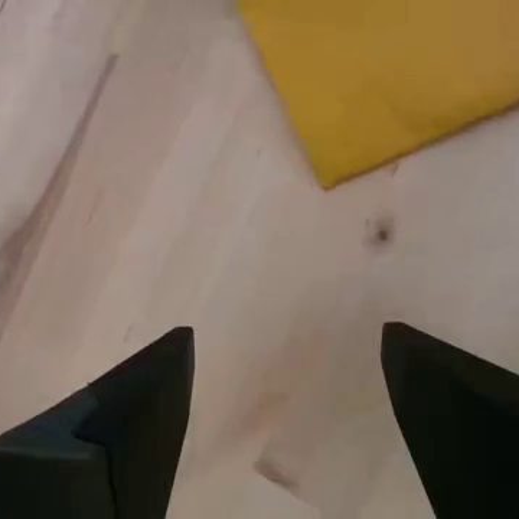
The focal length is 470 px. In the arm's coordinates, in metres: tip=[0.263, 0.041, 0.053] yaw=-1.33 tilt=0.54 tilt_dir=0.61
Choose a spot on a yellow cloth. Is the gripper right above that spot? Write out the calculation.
Yellow cloth: at (392, 69)
Going straight down, the gripper lands at: (312, 342)
Error right in the image ~ 0.032 m
Error up in the image ~ 0.100 m
Image right, in the arm's axes = (cos(yaw), sin(yaw)) = (cos(-1.33), sin(-1.33)) = (0.238, -0.971)
Image up, in the arm's axes = (-sin(yaw), cos(yaw)) = (0.971, 0.238)
Move = error right * image right + error up * image up = 0.032 * (0.238, -0.971) + 0.100 * (0.971, 0.238) = (0.105, -0.007) m
New position = tip + move = (0.263, 0.041) + (0.105, -0.007) = (0.368, 0.034) m
Length of the move = sqrt(0.105**2 + (-0.007)**2) = 0.105 m
Lined up (within 0.02 m)? 0.105 >= 0.02, so no
